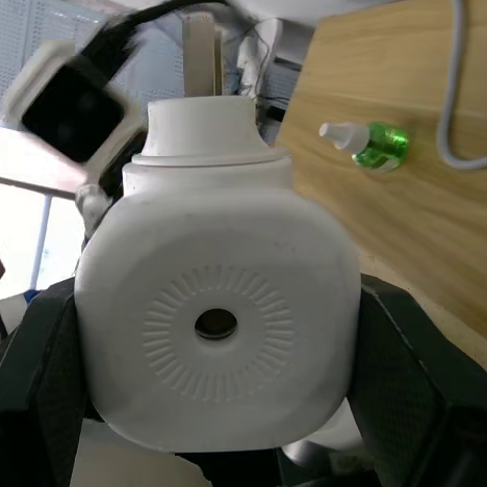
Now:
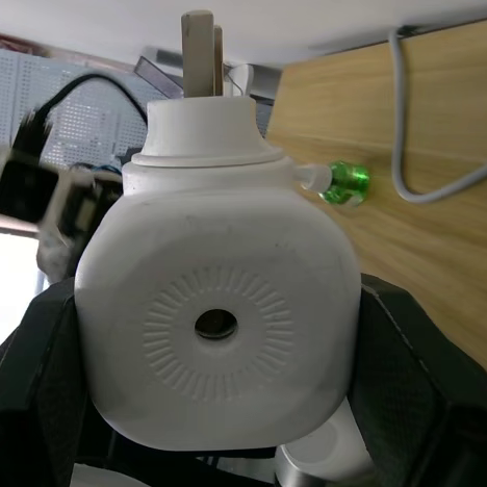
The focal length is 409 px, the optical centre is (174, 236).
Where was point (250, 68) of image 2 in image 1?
[279, 23]
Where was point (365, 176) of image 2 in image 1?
[404, 139]
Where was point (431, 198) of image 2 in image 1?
[481, 164]
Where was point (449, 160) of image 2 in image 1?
out of view
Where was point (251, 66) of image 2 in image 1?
[280, 20]
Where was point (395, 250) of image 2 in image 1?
[432, 219]
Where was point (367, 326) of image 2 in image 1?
on the gripper
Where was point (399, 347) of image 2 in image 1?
on the gripper
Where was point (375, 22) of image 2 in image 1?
out of view
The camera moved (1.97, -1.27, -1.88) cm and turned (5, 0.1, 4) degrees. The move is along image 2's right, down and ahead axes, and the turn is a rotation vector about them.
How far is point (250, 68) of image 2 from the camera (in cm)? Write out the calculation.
Same point in image 1: (279, 23)
Lens distortion: small
Corrected for the turn = (279, 23) rotated by (-5, -0.1, -4) degrees = (261, 60)
Disparity in x = 261 - 250 = 11 px
Pixels from centre = 261 - 174 = 87 px
Depth = (focal length * move right - pixels from centre * move ahead) / disparity = (409 * 1.97 - 87 * (-1.88)) / 11 = (805.73 - (-163.56)) / 11 = 969.29 / 11 = 88.1 cm
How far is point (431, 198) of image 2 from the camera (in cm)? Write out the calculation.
Same point in image 1: (481, 164)
Lens distortion: too large to triangulate
Depth by eye: about 33.3 cm
